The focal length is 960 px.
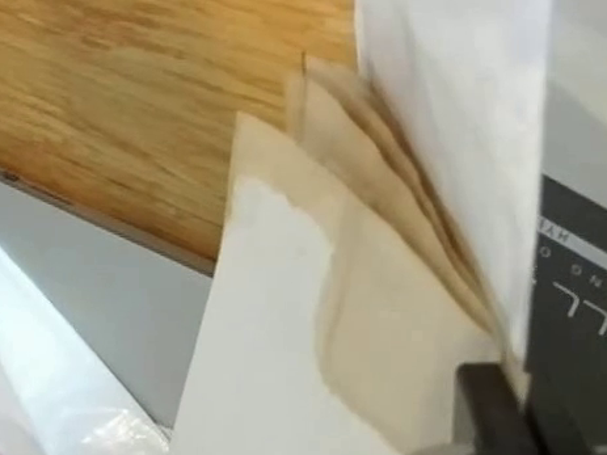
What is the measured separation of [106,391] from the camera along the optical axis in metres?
0.406

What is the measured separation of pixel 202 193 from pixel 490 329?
20.3 cm

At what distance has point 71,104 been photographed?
0.387m

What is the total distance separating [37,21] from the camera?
380 mm

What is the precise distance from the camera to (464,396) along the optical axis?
153mm

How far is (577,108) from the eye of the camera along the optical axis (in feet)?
0.840

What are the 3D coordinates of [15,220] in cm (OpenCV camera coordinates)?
(-12.3, -0.2, 41.6)

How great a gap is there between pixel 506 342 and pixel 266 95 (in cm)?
17.6

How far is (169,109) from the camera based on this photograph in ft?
1.166

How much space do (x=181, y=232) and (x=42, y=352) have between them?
9.0cm

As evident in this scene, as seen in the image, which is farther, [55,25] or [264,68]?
[55,25]

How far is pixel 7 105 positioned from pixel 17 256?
0.210ft

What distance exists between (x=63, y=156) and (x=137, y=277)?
62mm

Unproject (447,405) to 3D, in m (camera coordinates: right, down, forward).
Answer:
(0.028, 0.034, 0.180)

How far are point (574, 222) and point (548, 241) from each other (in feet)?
0.034

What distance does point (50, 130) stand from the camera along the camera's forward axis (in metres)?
0.401

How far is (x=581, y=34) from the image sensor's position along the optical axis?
0.817 feet

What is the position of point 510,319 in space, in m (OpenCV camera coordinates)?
(0.037, 0.016, 0.168)

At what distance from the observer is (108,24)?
35.7 centimetres
